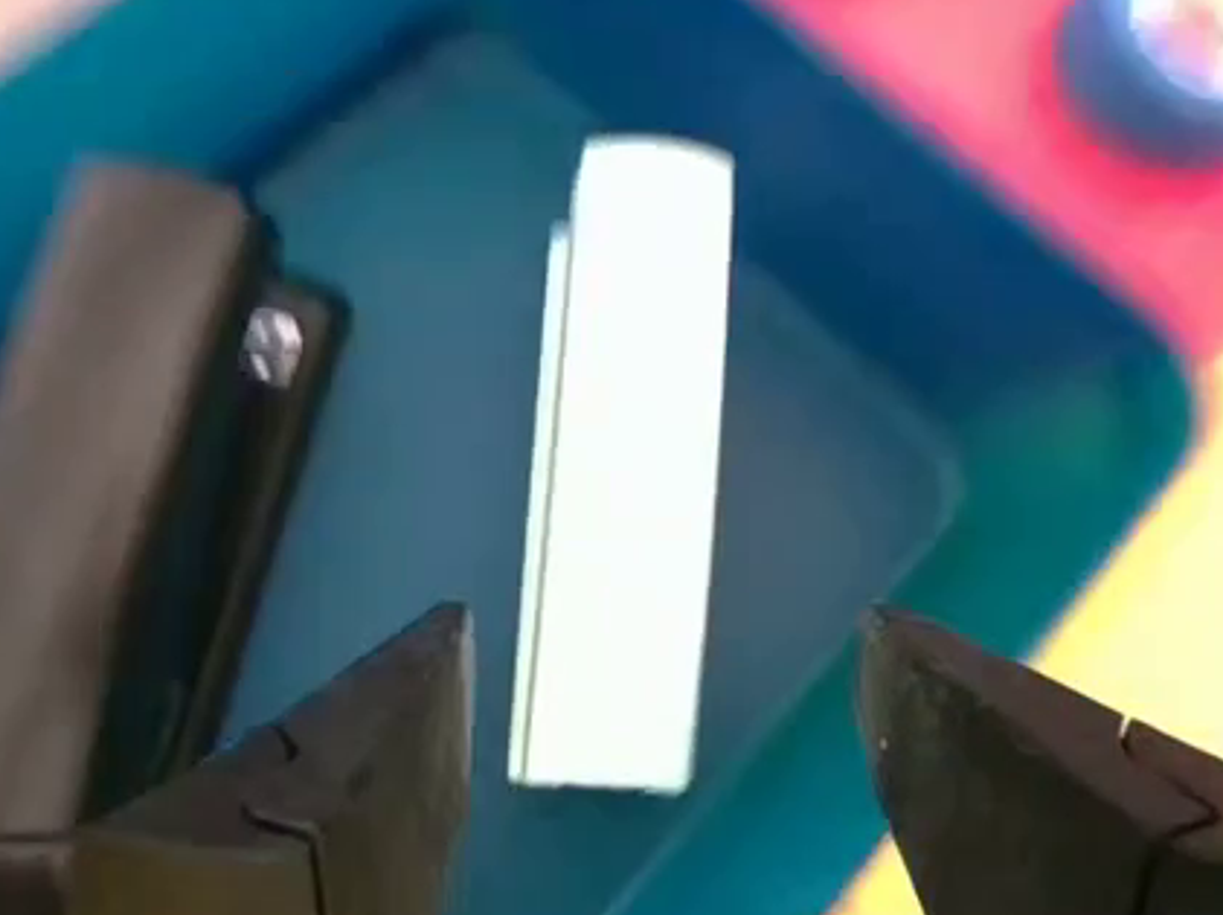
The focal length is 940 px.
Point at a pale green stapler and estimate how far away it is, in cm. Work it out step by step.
Pixel: (623, 460)
Edges: (599, 788), (653, 133)
Apparent size = √((653 − 599)² + (788 − 133)²) = 657 px
Physical size ≈ 11.4 cm
Depth = focal length × physical size / apparent size = 940 × 11.4 / 657 = 16.3 cm
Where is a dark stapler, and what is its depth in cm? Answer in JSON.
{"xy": [114, 489], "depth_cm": 14.0}
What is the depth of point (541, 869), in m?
0.19
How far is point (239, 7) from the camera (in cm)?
17.7
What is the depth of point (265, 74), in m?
0.19
